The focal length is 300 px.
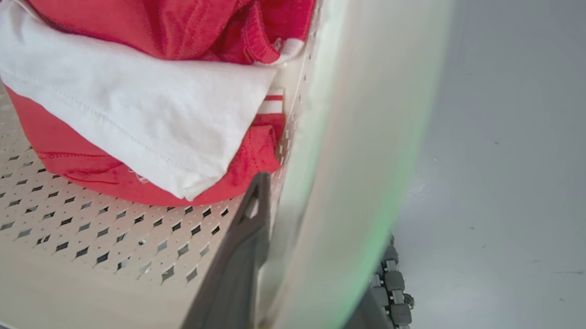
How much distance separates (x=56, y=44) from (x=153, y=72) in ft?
0.162

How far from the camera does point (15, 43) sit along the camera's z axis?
5.40 inches

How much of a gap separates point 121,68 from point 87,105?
2.7cm

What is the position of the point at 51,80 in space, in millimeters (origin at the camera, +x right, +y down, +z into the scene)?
(-126, -44, 145)

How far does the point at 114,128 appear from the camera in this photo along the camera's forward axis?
150mm

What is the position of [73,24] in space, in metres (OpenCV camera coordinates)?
(-0.114, -0.073, 0.144)

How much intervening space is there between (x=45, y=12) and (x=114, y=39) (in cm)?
3.4

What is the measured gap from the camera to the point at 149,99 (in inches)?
5.88

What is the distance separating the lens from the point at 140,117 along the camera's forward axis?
5.88 inches

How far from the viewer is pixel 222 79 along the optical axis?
159 mm

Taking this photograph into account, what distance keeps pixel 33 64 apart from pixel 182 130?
8.3 cm

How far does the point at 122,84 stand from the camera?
14.7 centimetres

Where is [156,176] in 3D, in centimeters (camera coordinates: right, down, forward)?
(-7.5, 0.6, 15.8)

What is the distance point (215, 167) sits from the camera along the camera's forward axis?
16.1 centimetres

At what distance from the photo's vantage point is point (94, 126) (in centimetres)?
15.1

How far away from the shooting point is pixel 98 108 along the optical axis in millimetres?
148

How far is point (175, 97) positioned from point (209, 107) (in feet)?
0.059
